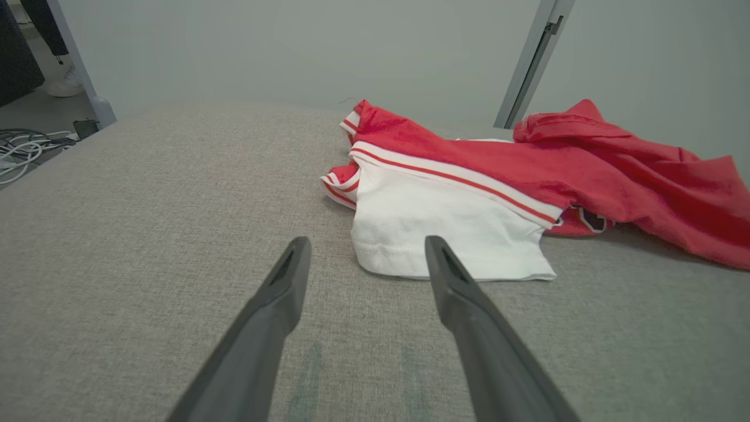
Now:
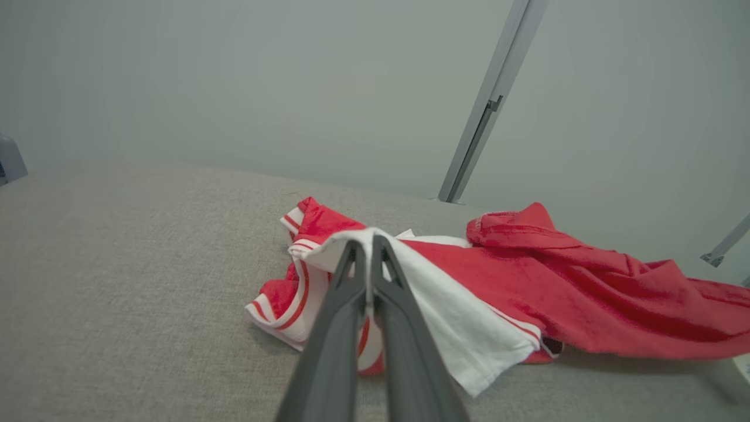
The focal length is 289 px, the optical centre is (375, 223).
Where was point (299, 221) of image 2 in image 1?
[356, 123]
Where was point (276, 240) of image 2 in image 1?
[337, 147]
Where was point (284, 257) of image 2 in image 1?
[344, 158]
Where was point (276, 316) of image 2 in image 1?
[343, 182]
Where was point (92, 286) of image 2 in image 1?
[202, 174]
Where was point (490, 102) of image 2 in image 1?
[549, 24]
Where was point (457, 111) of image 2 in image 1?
[511, 37]
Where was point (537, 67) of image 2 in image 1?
out of view
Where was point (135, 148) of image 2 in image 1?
[207, 100]
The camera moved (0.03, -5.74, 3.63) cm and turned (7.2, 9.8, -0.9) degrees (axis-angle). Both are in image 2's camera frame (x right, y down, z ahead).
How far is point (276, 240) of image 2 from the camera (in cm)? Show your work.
Match in image 1: (337, 147)
Lens distortion: small
Without the rotation = (337, 147) rotated by (-7.2, -9.8, 0.9) degrees = (288, 182)
Disparity in y = 182 − 240 = -58 px
Pixels from centre = 182 − 223 = -41 px
Depth = (focal length × move down − pixels from centre × move ahead) ÷ disparity = (289 × (-5.74) − (-41) × 3.63) ÷ (-58) = (-1658.86 − (-148.83)) ÷ (-58) = -1510.03 ÷ (-58) = 26.0 cm
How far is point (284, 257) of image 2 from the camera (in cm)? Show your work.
Match in image 1: (344, 158)
Lens distortion: small
Without the rotation = (344, 158) rotated by (-7.2, -9.8, 0.9) degrees = (294, 193)
Disparity in y = 193 − 257 = -64 px
Pixels from centre = 193 − 223 = -30 px
Depth = (focal length × move down − pixels from centre × move ahead) ÷ disparity = (289 × (-5.74) − (-30) × 3.63) ÷ (-64) = (-1658.86 − (-108.9)) ÷ (-64) = -1549.96 ÷ (-64) = 24.2 cm
